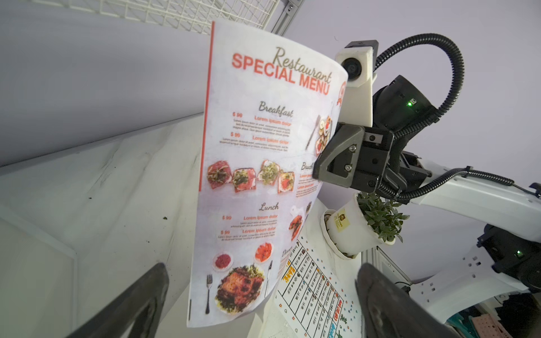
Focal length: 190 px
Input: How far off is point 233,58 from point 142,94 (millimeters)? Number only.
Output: 393
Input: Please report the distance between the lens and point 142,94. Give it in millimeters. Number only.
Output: 398
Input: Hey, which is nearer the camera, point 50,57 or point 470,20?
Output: point 50,57
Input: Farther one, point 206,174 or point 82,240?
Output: point 82,240
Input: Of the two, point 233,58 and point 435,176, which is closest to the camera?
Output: point 233,58
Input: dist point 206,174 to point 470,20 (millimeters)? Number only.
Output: 717
